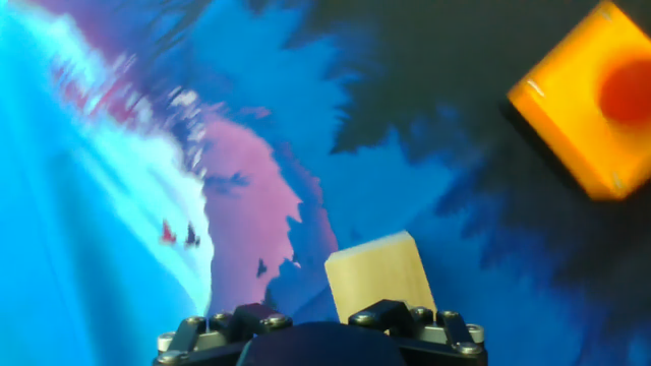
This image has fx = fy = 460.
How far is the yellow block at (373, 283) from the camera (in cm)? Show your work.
Physical size ≈ 5.8 cm
Opposite edges: (333, 295), (423, 269)
Size in pixels = √((423 - 333)² + (295 - 269)²) = 94 px
Depth = focal length · physical size / size in pixels = 460 · 5.8 / 94 = 28.4 cm
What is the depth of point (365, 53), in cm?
34.7
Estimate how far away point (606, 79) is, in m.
0.249
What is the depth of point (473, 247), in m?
0.334
